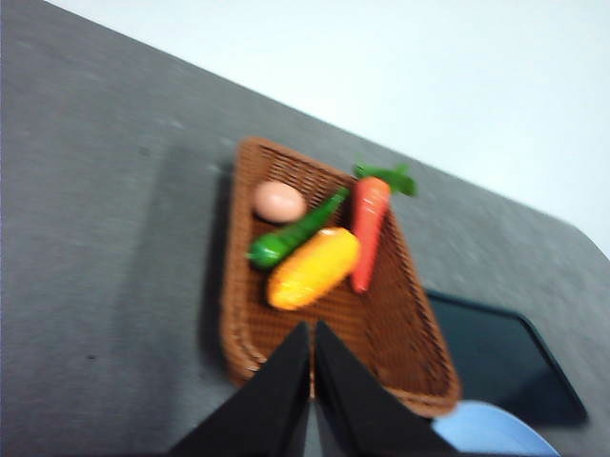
[request] The green vegetable: how far in front of the fingers, along the direction the hand points (m)?
[reply] 0.288
[request] Tool tip moves 0.7 m along its heading. Still short of the pinkish egg afterwards? (Y/N)
[reply] N.
[request] Could you work out how far sideways the hand needs to shift to line up with the carrot (m)? Use signs: + is right.
[reply] 0.057
[request] Say which of the brown wicker basket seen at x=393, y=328 and the orange-yellow corn is closer to the gripper's fingertips.
[reply] orange-yellow corn
[request] how much left or right till im lined up with the green vegetable
Answer in m. Count right as positive.
[reply] -0.019
[request] quick check: the pinkish egg left or right of the tool tip
[reply] left
